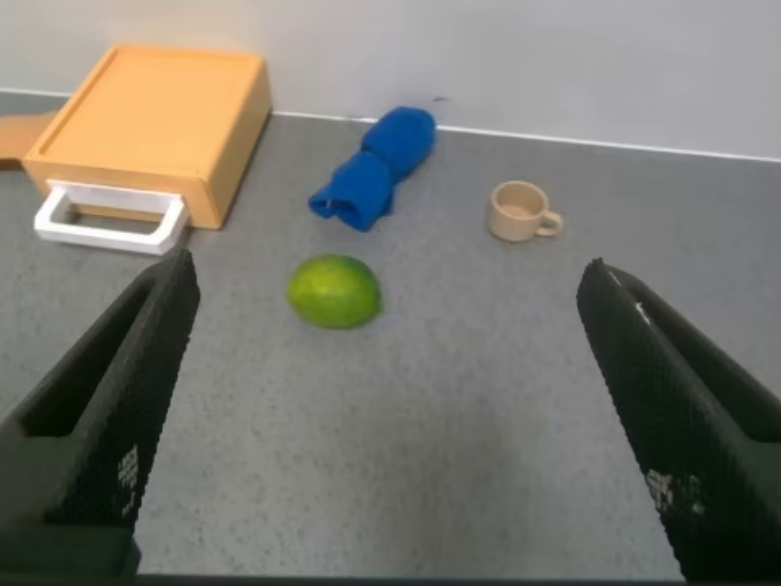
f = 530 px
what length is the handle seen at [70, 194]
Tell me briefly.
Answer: I'd put the handle seen at [70, 194] at 152mm.
